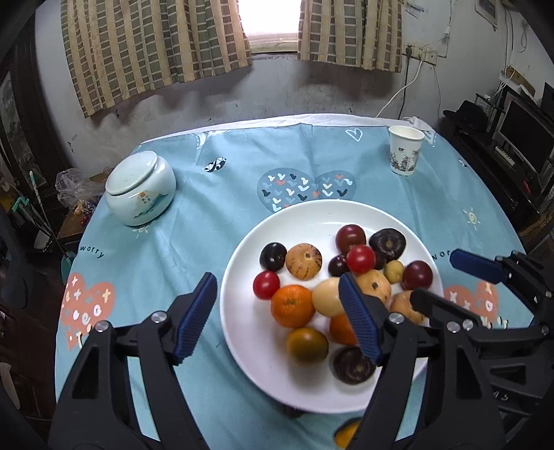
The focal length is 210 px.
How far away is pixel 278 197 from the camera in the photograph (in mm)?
338

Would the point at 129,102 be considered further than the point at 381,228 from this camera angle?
Yes

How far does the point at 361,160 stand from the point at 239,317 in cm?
34.7

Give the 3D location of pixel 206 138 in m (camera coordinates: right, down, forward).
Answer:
(-0.170, -0.194, 0.465)

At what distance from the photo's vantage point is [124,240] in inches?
11.57

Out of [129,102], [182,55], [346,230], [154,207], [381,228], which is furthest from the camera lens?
[129,102]

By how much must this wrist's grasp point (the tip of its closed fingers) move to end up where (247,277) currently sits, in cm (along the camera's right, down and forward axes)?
(-3.4, 3.2, 10.5)

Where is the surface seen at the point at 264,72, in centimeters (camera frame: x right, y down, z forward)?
(-5.7, -64.3, 76.8)

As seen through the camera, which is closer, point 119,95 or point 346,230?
point 346,230

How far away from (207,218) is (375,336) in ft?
0.943

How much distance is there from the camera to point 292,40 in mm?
665

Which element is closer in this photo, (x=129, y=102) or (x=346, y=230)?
(x=346, y=230)

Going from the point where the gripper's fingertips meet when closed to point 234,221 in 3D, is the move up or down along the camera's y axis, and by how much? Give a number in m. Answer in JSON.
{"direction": "up", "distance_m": 0.031}

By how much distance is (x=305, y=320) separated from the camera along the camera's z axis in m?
0.186

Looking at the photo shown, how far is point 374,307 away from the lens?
0.279 ft

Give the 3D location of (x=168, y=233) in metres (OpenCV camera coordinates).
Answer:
(-0.168, 0.021, 0.299)

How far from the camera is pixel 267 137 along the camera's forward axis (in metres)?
0.445

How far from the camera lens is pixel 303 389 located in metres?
0.156

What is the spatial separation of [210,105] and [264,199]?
2.575 feet

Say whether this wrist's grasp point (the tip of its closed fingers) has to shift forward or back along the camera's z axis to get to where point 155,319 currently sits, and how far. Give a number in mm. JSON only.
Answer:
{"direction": "back", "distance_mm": 58}

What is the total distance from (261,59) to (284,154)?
643 millimetres

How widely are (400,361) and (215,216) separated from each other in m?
0.301

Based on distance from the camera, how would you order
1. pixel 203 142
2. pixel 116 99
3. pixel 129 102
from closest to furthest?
pixel 203 142, pixel 116 99, pixel 129 102

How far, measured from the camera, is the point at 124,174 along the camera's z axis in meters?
0.275

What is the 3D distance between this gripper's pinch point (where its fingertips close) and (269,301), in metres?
0.112

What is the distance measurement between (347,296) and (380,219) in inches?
7.57

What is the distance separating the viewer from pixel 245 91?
834 mm
